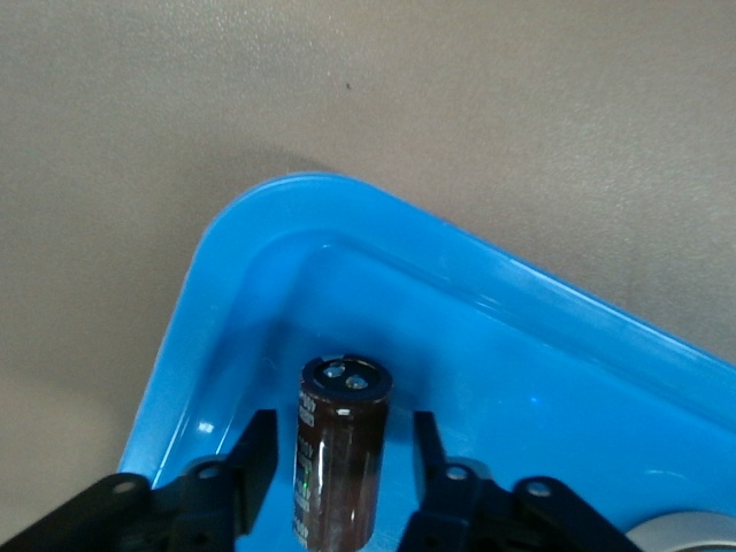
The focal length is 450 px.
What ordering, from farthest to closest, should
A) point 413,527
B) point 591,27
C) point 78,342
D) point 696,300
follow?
point 78,342, point 696,300, point 591,27, point 413,527

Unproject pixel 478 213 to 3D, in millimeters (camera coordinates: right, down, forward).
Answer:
(34, -21, 140)

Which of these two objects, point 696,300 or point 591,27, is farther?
point 696,300

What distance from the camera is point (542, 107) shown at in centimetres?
13.0

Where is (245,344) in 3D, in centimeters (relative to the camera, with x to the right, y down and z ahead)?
(-4.2, 2.1, 14.9)

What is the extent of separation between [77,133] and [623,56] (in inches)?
6.57

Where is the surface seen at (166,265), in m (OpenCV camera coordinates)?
(-0.071, -0.005, 0.153)

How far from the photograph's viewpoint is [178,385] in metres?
0.128

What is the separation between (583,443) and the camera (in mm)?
160

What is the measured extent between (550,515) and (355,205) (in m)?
0.084

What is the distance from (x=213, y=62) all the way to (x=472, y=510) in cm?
14.0

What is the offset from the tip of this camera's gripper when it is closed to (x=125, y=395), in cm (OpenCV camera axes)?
(-8.4, -1.8, 0.6)

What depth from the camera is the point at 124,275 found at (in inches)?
6.11

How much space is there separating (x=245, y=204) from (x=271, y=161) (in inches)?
1.35

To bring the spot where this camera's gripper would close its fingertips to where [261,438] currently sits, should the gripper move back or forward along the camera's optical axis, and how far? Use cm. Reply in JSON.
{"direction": "back", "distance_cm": 2.5}

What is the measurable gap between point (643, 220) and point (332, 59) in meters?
0.106

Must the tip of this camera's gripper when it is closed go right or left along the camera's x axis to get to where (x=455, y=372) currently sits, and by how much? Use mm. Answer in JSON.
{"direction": "right", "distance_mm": 40}

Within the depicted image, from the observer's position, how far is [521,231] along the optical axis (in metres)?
0.141

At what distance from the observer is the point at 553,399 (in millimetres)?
156

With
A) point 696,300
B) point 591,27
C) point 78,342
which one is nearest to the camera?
point 591,27

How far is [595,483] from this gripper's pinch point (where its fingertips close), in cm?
9.5

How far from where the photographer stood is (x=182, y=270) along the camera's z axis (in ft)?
0.502

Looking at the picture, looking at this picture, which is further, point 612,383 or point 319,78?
point 612,383

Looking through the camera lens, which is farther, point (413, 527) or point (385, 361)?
point (385, 361)

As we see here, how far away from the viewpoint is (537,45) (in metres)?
0.125

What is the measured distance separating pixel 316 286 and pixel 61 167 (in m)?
0.093

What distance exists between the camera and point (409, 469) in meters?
0.169
